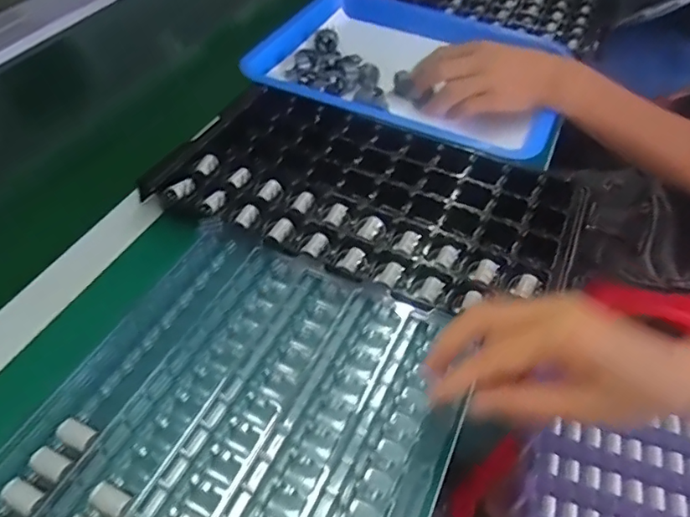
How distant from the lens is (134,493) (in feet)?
0.99

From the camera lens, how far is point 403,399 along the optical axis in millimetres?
351

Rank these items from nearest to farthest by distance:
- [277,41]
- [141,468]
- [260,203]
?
[141,468]
[260,203]
[277,41]

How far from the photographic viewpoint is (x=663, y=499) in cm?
52.0

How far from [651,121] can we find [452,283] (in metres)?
0.32

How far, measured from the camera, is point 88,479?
30.9 cm

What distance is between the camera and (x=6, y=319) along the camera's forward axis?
0.38 metres

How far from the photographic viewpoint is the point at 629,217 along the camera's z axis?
71.1 cm

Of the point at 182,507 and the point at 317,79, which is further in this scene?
the point at 317,79

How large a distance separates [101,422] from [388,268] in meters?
0.22

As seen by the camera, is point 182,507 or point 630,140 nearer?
point 182,507

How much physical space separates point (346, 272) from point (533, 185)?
0.681ft

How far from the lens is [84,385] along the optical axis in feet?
1.14

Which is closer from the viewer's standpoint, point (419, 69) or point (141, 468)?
point (141, 468)

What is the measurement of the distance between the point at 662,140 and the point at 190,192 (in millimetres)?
475

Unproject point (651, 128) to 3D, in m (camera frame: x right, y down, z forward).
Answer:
(0.314, -0.134, 0.557)

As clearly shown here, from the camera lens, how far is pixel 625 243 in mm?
737

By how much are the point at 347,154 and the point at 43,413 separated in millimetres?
339

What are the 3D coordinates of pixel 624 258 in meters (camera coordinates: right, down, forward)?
(0.386, 0.001, 0.750)

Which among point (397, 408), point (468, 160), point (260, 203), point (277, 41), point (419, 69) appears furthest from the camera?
point (277, 41)

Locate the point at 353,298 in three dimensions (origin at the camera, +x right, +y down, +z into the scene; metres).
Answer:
(0.006, 0.029, 0.401)

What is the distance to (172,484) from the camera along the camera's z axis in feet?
1.01

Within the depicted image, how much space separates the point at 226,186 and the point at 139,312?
13.7 cm
